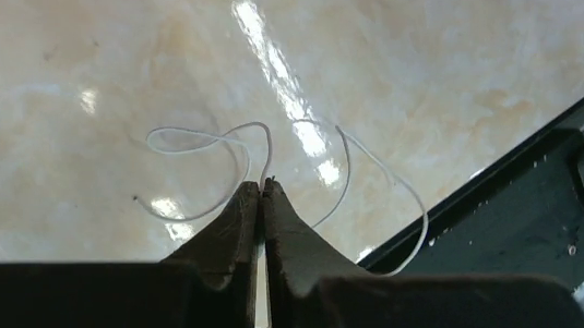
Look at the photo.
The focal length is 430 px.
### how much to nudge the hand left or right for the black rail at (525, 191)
right by 19.4 centimetres

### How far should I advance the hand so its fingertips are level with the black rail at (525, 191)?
8.9 centimetres

